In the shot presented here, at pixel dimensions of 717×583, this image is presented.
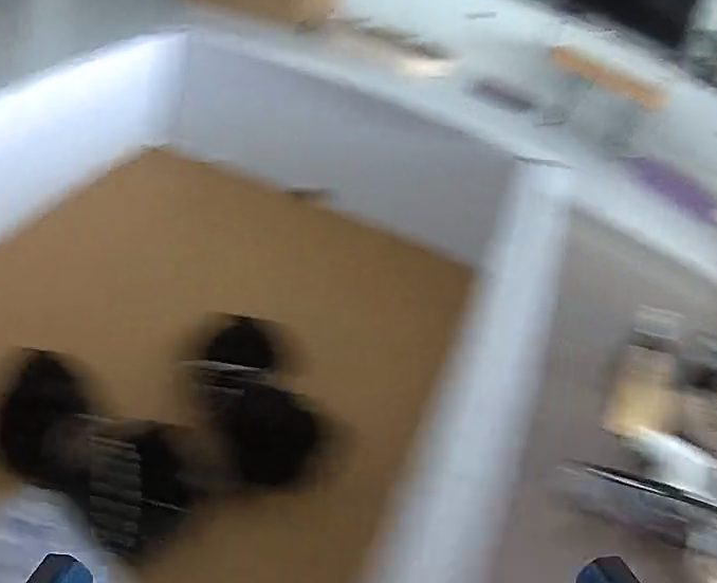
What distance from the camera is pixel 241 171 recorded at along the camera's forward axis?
19.66 inches

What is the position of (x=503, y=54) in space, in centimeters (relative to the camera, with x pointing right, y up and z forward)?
(63.2, 104.4, 267.3)

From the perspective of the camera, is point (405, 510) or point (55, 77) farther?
point (55, 77)

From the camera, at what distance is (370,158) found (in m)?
0.463

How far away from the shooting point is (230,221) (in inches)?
17.22

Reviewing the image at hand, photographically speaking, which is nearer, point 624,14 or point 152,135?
point 152,135

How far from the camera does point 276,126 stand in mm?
476

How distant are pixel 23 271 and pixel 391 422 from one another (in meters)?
0.229

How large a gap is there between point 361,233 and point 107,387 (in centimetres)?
22.5

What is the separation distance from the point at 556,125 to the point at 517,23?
1.575 ft

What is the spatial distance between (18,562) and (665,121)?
284.1cm

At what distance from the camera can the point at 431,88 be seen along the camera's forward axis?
249.1 centimetres

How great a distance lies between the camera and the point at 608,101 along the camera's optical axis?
8.440 ft

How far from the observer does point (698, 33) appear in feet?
8.070

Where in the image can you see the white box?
(514, 330)

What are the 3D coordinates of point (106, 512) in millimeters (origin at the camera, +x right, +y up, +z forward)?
(-97, -83, 226)

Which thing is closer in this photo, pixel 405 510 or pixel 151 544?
pixel 151 544

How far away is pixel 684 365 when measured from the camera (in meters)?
0.436
